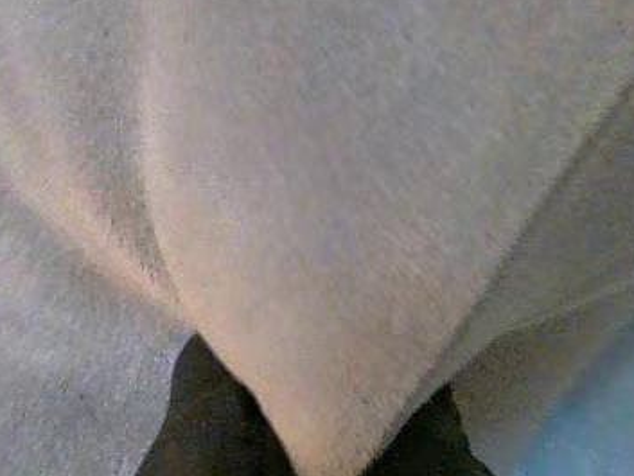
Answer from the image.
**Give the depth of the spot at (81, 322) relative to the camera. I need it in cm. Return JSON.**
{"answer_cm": 9.8}

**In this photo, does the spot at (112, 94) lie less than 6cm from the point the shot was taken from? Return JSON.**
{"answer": false}

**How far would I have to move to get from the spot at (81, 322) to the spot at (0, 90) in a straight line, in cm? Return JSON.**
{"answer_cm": 3.2}

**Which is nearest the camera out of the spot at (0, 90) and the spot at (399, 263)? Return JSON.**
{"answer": "spot at (399, 263)"}

